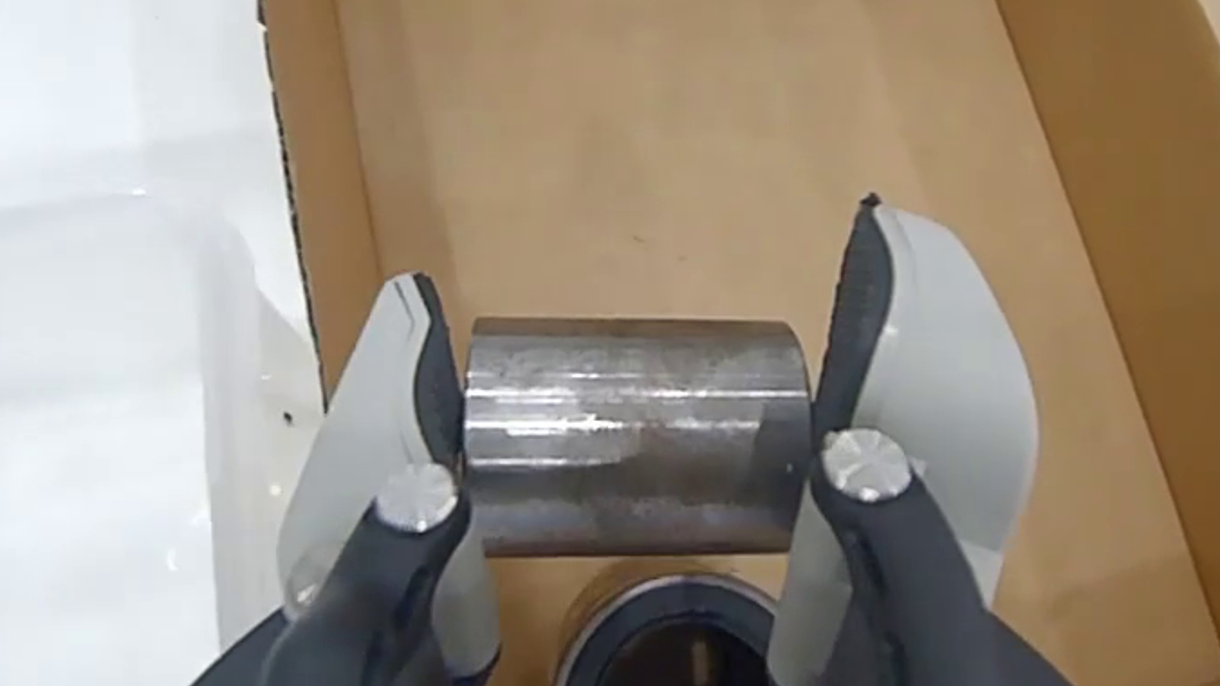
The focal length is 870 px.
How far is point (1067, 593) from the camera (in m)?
0.225
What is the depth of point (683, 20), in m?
0.260
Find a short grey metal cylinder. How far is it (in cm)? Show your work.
Pixel: (601, 434)
Endpoints: (637, 320), (637, 555)
Span in the image = 555 − 320 = 235 px
True span ≈ 3.2 cm
Distance = focal length × true span / span in the image = 870 × 3.2 / 235 = 11.8 cm
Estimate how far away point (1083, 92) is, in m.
0.236
